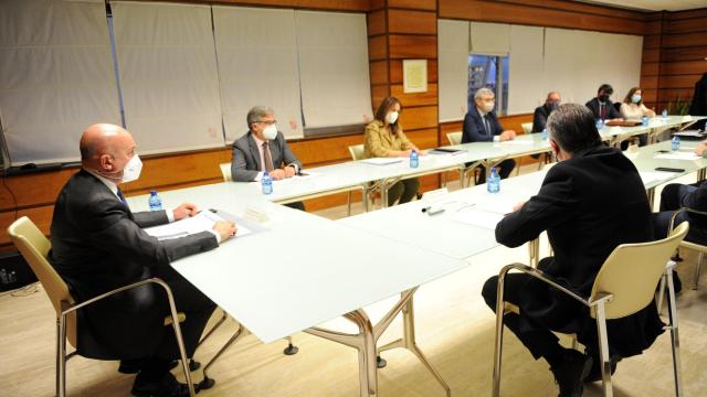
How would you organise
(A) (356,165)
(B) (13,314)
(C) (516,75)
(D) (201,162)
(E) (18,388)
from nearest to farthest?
(E) (18,388) → (B) (13,314) → (A) (356,165) → (D) (201,162) → (C) (516,75)

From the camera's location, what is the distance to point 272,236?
6.88 ft

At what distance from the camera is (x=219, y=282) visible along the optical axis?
160cm

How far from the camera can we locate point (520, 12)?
7.36 meters

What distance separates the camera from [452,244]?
75.7 inches

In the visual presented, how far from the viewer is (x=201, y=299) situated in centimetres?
209

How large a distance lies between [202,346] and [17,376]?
0.93 m

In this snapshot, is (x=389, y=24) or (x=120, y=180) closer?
(x=120, y=180)

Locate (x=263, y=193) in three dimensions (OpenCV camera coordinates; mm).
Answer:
(-583, -32, 3041)

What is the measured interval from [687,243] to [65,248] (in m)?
2.88

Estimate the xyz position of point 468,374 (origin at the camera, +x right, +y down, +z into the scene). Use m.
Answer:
(0.55, 0.84, 2.25)

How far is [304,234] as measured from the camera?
212cm

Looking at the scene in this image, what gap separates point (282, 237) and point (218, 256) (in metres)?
0.31

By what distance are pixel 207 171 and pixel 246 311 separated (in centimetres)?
381

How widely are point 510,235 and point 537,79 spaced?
713 cm

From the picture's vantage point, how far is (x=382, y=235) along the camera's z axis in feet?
6.78

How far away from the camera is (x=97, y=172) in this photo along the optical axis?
1891 mm

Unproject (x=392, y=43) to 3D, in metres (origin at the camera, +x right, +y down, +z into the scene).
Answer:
(0.48, -1.89, 5.72)

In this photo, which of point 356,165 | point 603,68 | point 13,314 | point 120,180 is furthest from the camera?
point 603,68

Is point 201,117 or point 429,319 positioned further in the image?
point 201,117

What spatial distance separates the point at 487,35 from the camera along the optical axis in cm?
702

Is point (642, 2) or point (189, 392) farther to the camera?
point (642, 2)

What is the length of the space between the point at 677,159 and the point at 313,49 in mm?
3829
